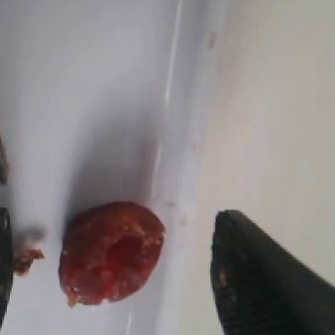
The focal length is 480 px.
Euclidean distance, fingertips → the small red crumb at [27, 259], in mm? Return JSON.
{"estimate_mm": 28}
